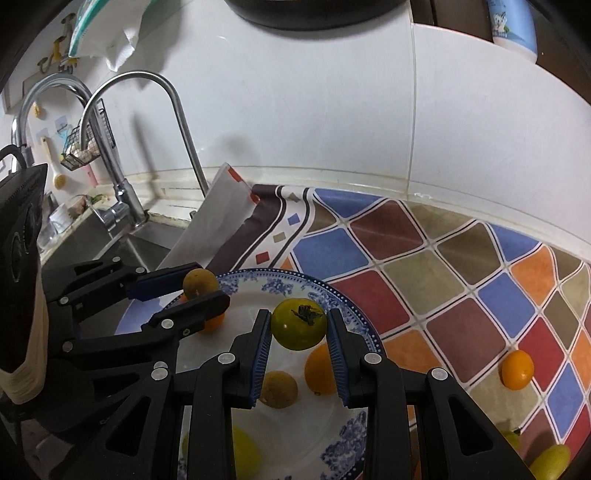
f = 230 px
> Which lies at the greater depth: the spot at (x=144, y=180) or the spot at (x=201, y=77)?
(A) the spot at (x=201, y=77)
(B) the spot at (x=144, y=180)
(B) the spot at (x=144, y=180)
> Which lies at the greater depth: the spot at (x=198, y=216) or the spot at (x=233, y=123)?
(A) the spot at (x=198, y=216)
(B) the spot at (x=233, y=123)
(B) the spot at (x=233, y=123)
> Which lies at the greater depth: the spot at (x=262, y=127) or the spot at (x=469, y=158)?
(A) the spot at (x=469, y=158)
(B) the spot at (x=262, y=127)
(B) the spot at (x=262, y=127)
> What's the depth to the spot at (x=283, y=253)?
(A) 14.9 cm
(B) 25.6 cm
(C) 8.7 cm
(B) 25.6 cm
